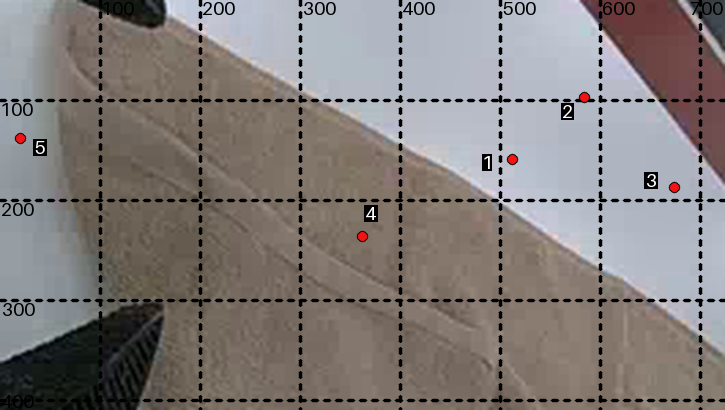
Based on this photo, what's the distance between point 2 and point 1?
12.7 centimetres.
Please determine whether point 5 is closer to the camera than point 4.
Yes.
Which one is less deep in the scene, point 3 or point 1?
Point 1.
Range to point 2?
48.3 centimetres.
